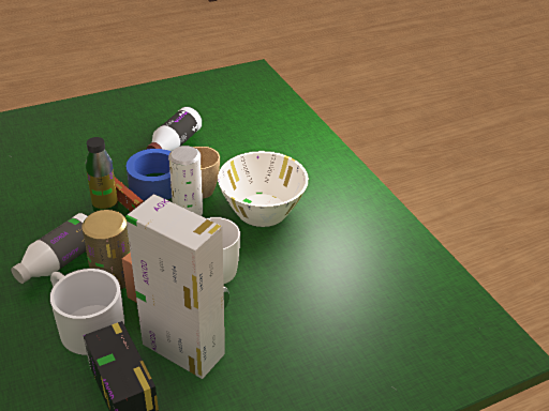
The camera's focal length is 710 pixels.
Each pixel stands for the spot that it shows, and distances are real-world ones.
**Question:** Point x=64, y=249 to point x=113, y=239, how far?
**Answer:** 0.124 m

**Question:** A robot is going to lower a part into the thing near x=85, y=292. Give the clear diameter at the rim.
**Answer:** 0.089 m

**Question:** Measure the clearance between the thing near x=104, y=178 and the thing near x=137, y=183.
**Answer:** 0.034 m

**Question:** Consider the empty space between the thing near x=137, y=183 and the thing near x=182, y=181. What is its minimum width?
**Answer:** 0.030 m

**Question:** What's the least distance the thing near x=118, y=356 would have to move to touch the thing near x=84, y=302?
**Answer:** 0.015 m

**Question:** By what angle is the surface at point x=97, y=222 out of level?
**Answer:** 0 degrees

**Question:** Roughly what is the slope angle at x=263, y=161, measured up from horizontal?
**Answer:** 71 degrees

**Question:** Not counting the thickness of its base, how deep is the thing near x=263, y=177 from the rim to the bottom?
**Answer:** 0.073 m

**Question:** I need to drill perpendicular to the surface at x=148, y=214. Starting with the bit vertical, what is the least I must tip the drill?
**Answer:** 0 degrees

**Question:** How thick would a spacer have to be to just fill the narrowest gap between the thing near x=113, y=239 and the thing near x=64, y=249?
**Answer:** 0.034 m

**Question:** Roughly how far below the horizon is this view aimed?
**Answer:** 40 degrees

